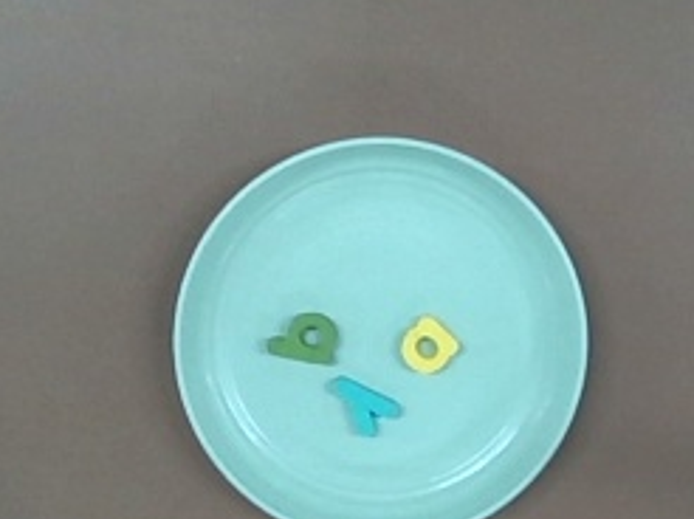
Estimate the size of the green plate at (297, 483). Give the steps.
True size ~ 20.1 cm
Edge pixels: (234, 488), (526, 197)
Size in the image = sqrt((526 - 234)**2 + (488 - 197)**2) = 412 px
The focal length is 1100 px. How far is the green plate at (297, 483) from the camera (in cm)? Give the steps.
Depth = focal length * true size / size in the image = 1100 * 20.1 / 412 = 53.7 cm
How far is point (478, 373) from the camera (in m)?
0.548
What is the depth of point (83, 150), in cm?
53.4
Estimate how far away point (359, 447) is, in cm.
55.7
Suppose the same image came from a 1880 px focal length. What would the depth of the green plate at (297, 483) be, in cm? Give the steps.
Depth = focal length * true size / size in the image = 1880 * 20.1 / 412 = 91.7 cm
